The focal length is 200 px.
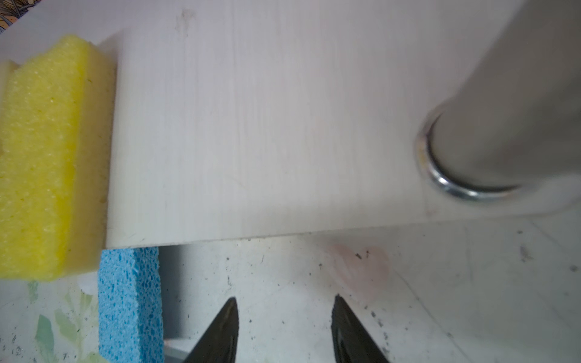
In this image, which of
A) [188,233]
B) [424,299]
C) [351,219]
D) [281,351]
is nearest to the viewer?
[351,219]

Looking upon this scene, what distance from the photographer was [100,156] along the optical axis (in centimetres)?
11.3

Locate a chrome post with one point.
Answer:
(503,109)

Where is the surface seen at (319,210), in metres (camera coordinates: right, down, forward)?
(0.013, 0.007, 0.074)

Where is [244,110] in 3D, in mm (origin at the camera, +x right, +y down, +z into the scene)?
(-18, -33, 90)

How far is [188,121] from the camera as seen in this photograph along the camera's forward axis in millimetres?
101

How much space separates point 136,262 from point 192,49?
13.2 cm

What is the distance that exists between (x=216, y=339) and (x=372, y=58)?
4.23 inches

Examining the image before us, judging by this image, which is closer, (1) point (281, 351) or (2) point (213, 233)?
(2) point (213, 233)

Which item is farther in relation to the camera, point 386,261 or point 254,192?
point 386,261

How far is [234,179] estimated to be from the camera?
0.288 feet

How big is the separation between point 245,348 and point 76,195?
135mm

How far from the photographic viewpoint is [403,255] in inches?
4.75

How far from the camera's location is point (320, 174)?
7.5cm

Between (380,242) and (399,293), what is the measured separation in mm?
28

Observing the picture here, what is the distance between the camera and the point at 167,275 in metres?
0.17

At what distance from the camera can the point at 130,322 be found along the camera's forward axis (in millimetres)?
142

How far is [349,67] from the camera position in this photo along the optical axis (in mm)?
77
